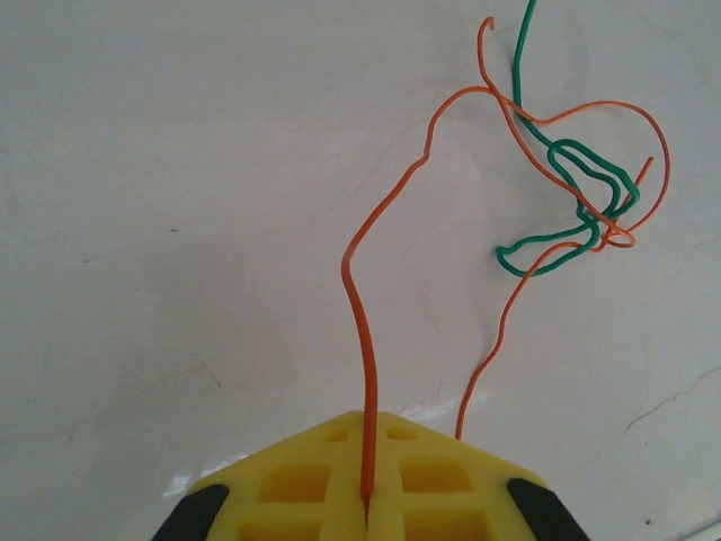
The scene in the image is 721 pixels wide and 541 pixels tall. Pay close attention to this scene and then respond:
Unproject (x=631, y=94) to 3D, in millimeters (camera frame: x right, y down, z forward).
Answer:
(132, -86, 215)

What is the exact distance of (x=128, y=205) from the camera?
14.0 cm

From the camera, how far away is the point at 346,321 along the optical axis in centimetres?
16.4

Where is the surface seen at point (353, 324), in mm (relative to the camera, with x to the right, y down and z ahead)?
(-3, 20, 165)

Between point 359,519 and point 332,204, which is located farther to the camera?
point 332,204

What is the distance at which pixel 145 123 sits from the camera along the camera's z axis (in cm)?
14.2

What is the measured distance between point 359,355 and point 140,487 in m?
0.084

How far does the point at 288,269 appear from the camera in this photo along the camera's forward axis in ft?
0.516

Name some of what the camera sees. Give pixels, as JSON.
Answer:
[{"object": "thin orange wire", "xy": [358, 315]}]

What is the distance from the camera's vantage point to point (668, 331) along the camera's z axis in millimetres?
222

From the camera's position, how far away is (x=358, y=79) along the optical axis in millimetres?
167

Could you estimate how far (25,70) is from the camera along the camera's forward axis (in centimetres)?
13.1

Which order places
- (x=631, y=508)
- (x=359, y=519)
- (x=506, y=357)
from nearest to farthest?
(x=359, y=519) < (x=506, y=357) < (x=631, y=508)

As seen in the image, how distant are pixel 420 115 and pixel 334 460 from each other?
0.142m

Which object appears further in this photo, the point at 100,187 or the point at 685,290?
the point at 685,290

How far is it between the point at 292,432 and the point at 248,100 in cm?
11.7

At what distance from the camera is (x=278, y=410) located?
155 mm

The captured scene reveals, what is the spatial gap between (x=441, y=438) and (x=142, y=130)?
0.129 metres
